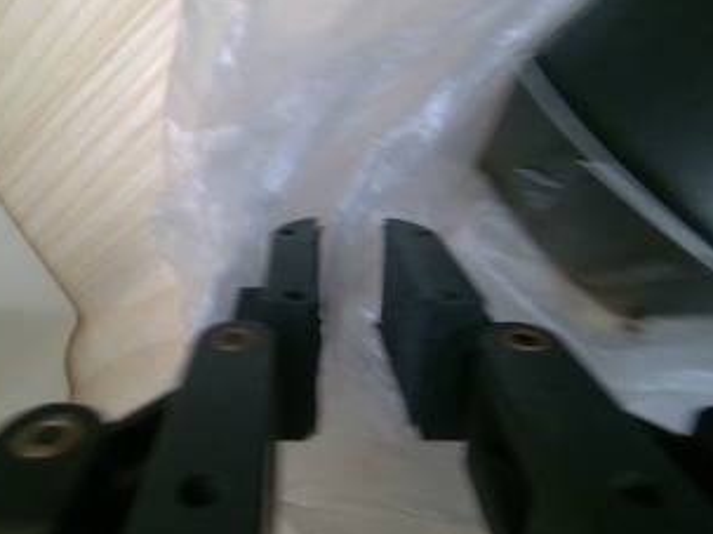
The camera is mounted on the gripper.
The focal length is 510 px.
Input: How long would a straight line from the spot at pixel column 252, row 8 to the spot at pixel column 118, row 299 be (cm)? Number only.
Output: 8.8
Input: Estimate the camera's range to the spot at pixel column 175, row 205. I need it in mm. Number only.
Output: 134
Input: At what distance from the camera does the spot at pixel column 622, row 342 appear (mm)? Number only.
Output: 103
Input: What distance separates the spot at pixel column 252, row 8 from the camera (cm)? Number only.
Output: 13.5
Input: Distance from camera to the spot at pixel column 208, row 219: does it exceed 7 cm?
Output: yes
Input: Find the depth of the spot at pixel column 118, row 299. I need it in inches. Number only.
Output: 5.3
